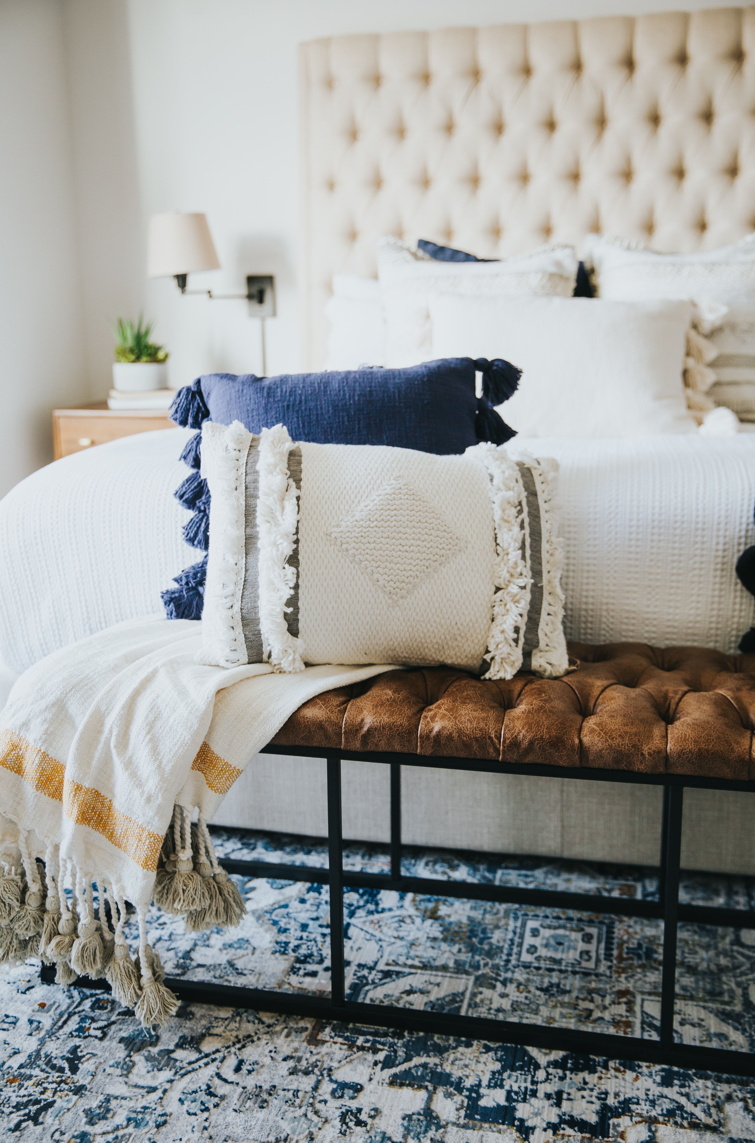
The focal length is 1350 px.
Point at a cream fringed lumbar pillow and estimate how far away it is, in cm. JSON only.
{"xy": [379, 555], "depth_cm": 194.6}
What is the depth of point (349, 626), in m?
1.962
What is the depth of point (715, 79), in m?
3.594
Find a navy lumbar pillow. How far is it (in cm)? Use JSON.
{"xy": [337, 419], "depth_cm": 217.1}
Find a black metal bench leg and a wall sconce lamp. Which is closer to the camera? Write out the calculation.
Black metal bench leg: pixel (669, 905), depth ≈ 182.5 cm
Wall sconce lamp: pixel (200, 253), depth ≈ 396.6 cm
Compare the depths: 182.5 < 396.6
Closer: black metal bench leg
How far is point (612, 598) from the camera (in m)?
2.207
